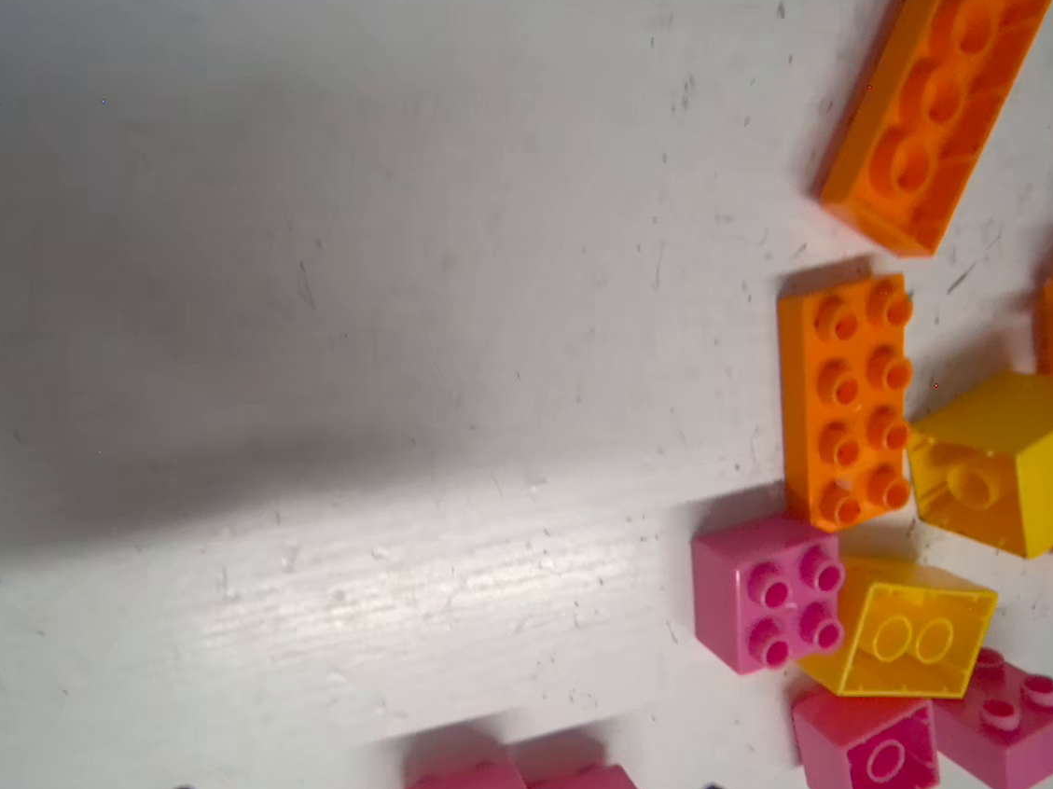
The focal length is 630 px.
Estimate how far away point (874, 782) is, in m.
0.189
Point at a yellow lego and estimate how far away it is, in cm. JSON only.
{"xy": [1027, 452], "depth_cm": 16.0}
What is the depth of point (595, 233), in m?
0.153
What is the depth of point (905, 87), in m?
0.154
